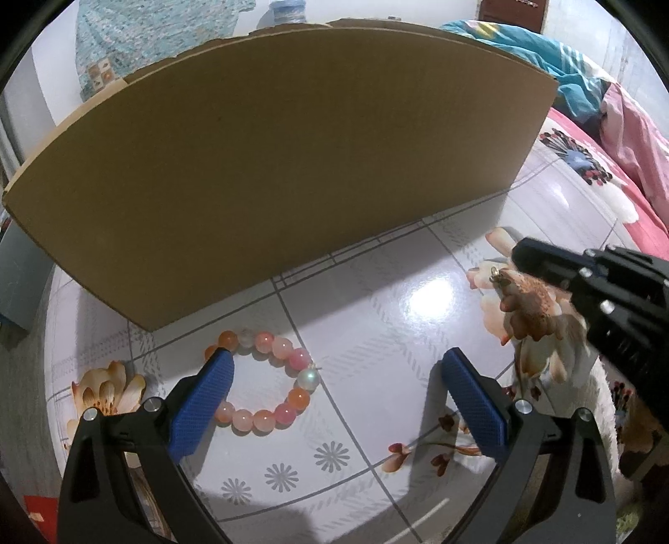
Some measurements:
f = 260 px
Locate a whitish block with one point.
I can't find the whitish block in this picture.
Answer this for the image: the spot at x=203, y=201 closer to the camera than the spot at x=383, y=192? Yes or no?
Yes
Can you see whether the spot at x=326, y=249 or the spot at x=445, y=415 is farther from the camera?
The farther one is the spot at x=326, y=249.
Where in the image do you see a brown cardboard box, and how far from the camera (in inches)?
x=272, y=167, 3.1 inches
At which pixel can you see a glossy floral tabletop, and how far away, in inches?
x=376, y=334, 4.5 inches
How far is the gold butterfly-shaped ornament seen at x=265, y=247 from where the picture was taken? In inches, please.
I can't answer that: there isn't a gold butterfly-shaped ornament in the photo.
